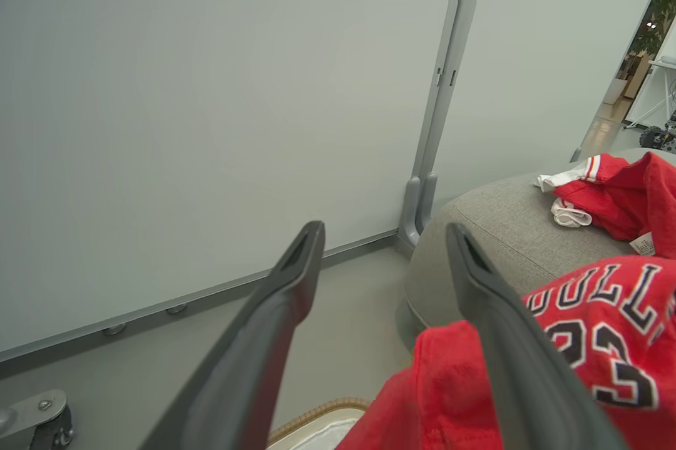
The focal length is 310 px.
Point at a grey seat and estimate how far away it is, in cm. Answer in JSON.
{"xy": [535, 249], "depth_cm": 41.0}
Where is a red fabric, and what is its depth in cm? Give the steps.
Position in the image: (641, 199)
Edge pixels: (615, 238), (666, 162)
Apparent span = sqrt((666 - 615)**2 + (238 - 162)**2) = 92 px
Physical span ~ 11.1 cm
Depth = focal length * physical span / apparent span = 310 * 11.1 / 92 = 37.4 cm
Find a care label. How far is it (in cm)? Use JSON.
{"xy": [641, 244], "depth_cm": 36.5}
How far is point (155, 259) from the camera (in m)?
0.50
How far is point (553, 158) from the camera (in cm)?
125.9
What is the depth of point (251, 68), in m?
0.44
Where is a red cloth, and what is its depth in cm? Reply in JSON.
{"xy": [604, 307], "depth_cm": 10.0}
